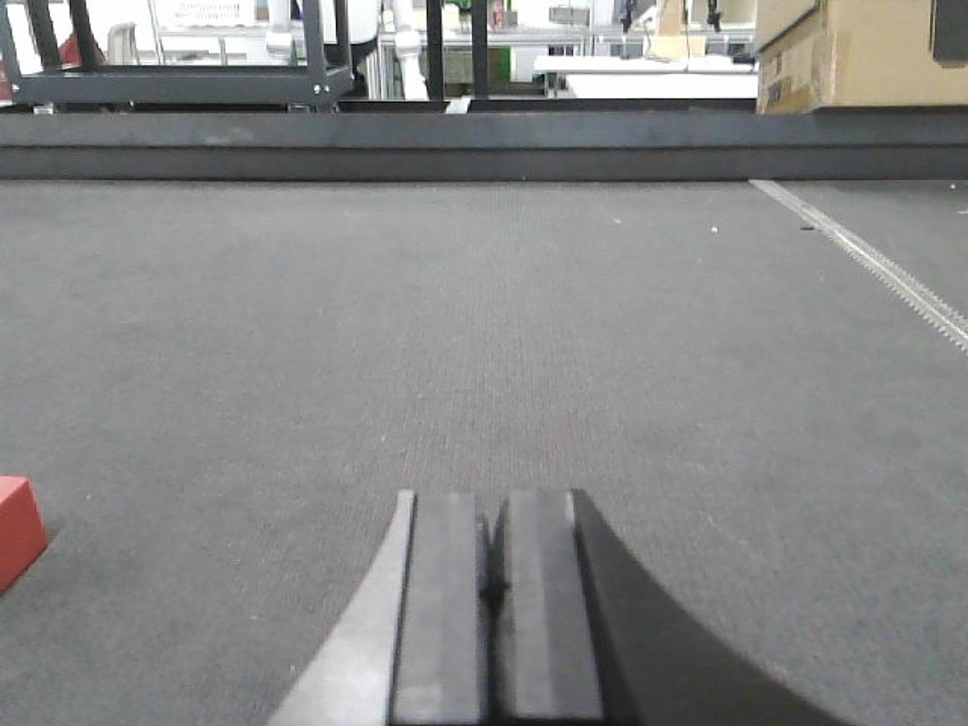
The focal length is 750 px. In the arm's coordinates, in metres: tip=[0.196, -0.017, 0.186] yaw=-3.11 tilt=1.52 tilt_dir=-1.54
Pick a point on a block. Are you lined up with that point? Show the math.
Block: at (21, 530)
Going straight down, the gripper lands at: (484, 525)
Error right in the image ≈ -0.192 m
Error up in the image ≈ 0.155 m
Image right, in the arm's axes = (cos(yaw), sin(yaw)) = (cos(-3.11), sin(-3.11)) = (-1.000, -0.032)
Image up, in the arm's axes = (-sin(yaw), cos(yaw)) = (0.032, -1.000)
Move = error right * image right + error up * image up = -0.192 * (-1.000, -0.032) + 0.155 * (0.032, -1.000) = (0.197, -0.149) m
Goal = tip + move = (0.196, -0.017) + (0.197, -0.149) = (0.393, -0.166) m
Distance to move = sqrt(0.197^2 + (-0.149)^2) = 0.247 m
Lined up (within 0.02 m)? 0.247 >= 0.02, so no
